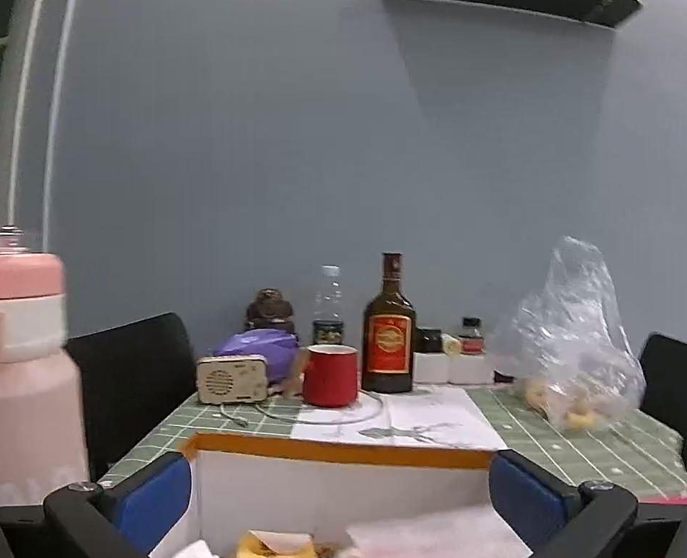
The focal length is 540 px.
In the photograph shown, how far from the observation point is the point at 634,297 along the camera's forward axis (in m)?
1.12

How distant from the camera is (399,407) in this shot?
80.8cm

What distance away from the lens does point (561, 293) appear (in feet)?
3.12

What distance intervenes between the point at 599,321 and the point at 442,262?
35.4 centimetres

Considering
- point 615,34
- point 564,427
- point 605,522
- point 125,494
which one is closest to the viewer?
point 605,522

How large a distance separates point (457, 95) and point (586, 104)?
0.31 meters

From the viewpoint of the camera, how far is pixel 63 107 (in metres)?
1.13

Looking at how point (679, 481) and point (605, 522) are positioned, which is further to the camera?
point (679, 481)

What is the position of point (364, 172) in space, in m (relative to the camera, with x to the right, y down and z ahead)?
(0.044, -0.224, 1.121)

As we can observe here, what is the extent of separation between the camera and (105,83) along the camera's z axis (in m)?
1.12

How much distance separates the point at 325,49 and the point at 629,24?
762 millimetres

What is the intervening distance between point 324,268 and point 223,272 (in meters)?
0.24

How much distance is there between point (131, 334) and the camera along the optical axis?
2.603ft

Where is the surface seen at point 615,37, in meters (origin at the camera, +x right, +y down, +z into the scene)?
(0.660, -0.607, 1.107)

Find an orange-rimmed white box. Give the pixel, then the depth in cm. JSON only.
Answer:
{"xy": [337, 462], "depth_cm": 34.6}

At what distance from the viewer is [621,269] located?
112.2cm

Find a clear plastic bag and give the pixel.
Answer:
(587,347)

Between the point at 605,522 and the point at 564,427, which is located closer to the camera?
the point at 605,522

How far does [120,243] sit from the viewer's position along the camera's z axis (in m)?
1.13
